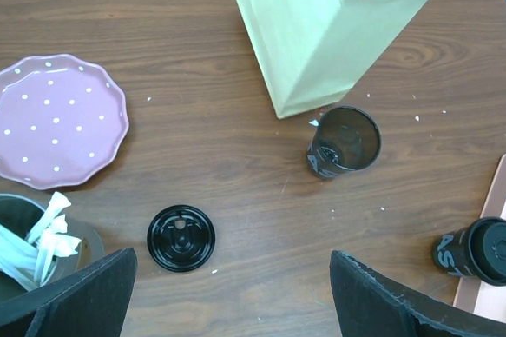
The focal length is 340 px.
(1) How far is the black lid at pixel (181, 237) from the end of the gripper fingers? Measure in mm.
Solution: 326 mm
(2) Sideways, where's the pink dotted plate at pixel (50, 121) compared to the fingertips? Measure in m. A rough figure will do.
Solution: left by 0.27 m
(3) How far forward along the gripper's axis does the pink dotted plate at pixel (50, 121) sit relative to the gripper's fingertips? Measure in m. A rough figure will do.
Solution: 0.32 m
